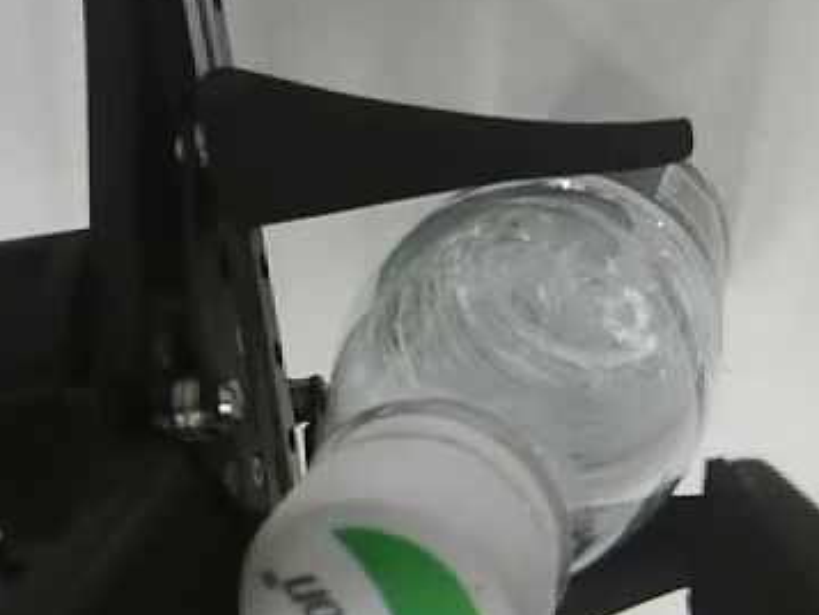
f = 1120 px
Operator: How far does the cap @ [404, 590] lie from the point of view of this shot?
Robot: ~11 cm
